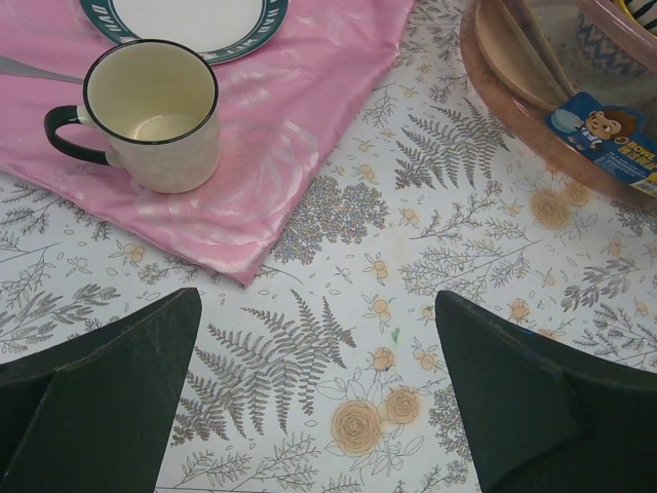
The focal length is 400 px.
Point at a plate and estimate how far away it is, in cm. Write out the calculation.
Pixel: (222, 30)
Edge pixels: (101, 32), (275, 32)
Apparent span = 275 - 101 = 174 px
Real span ≈ 15.9 cm
Depth = focal length * real span / apparent span = 400 * 15.9 / 174 = 36.6 cm
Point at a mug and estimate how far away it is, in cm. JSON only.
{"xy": [149, 91], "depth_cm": 32.2}
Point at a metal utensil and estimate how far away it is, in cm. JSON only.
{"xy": [18, 67], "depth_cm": 35.9}
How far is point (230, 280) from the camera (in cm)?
33.2
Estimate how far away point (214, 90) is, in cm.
28.5
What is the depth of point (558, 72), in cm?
36.1
